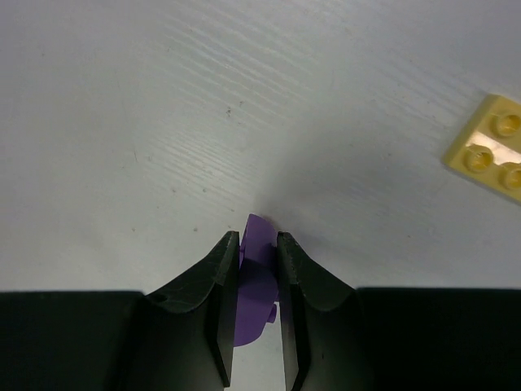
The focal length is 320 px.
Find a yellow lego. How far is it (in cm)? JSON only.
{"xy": [492, 147], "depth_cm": 12.6}
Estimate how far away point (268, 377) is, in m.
0.210
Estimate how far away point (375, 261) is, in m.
0.164
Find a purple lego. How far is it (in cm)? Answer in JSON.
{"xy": [258, 281], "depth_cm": 13.5}
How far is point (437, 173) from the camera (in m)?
0.142
